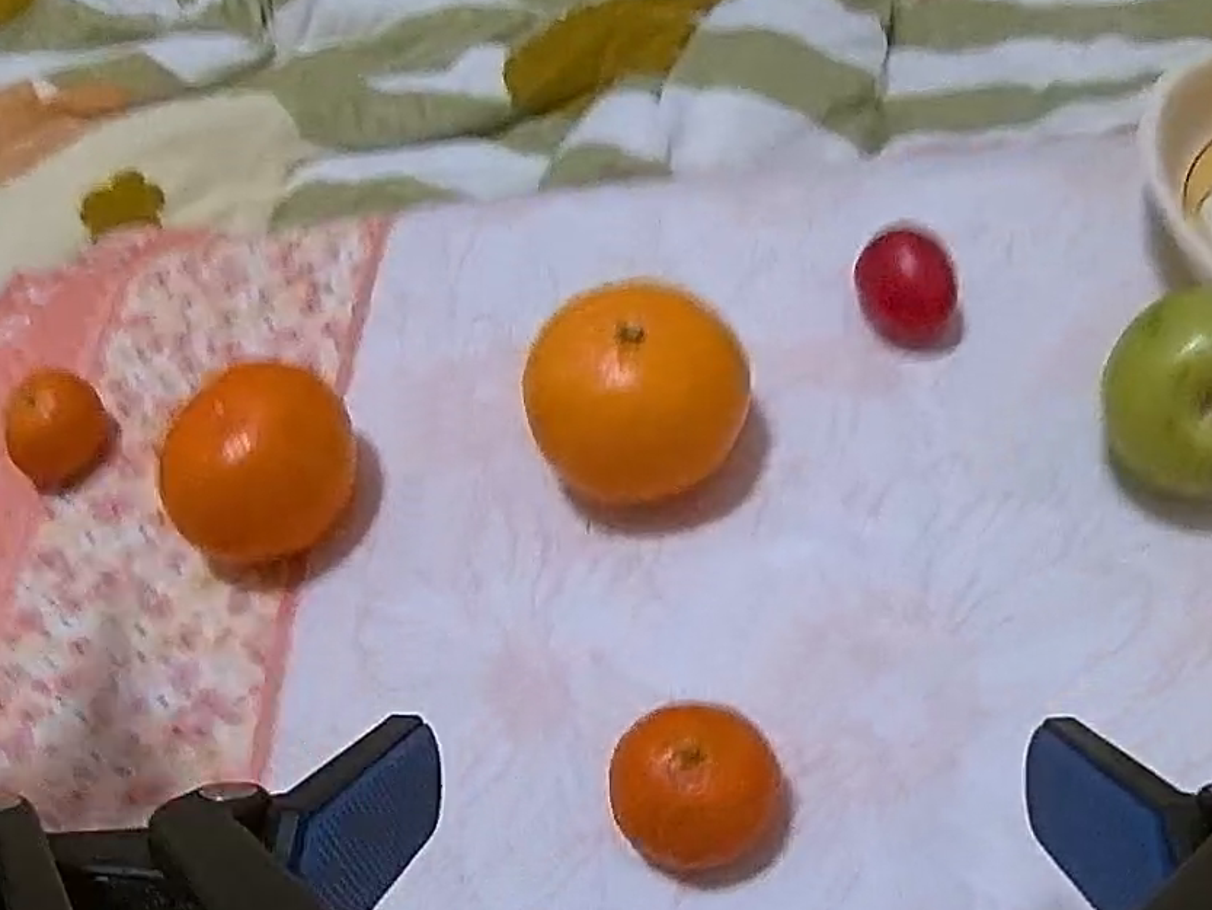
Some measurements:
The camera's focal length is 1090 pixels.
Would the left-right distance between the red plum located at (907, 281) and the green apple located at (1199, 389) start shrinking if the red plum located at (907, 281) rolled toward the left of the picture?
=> no
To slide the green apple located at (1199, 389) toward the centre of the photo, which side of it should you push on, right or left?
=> right
